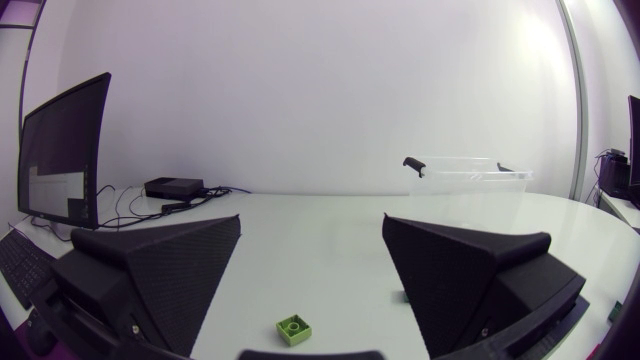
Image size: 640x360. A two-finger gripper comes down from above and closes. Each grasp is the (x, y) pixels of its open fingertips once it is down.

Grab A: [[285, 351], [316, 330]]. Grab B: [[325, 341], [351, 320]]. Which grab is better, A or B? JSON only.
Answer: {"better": "A", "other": "misses"}

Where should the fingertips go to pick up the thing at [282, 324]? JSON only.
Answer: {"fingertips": [[276, 343], [310, 324]]}

